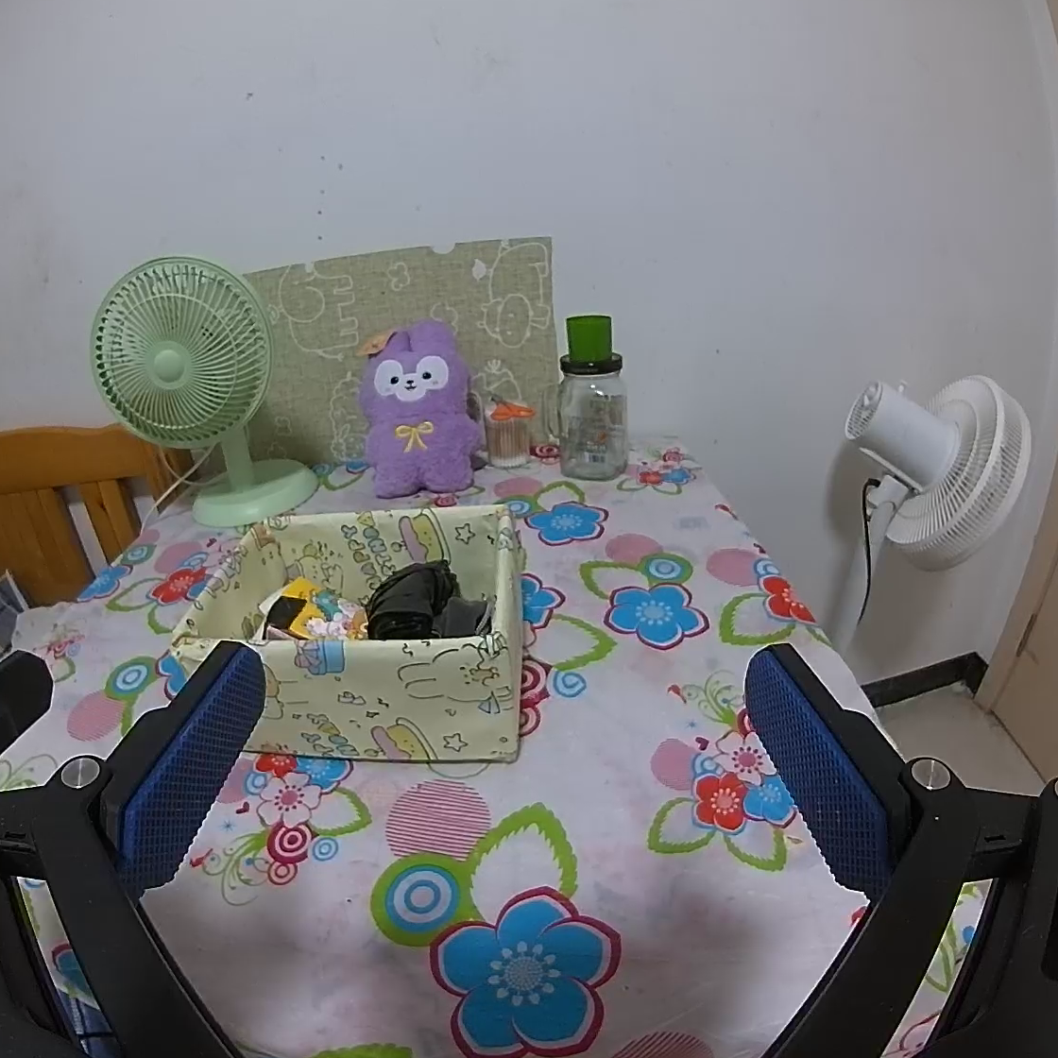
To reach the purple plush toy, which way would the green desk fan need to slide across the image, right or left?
Right.
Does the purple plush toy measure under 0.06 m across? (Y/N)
N.
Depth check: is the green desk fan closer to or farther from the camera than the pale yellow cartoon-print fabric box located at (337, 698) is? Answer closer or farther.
Farther.
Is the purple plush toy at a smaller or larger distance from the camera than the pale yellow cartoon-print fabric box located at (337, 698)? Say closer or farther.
Farther.
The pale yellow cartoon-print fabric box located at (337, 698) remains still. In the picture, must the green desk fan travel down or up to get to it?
Down.
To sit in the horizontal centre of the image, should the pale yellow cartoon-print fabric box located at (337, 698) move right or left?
Right.
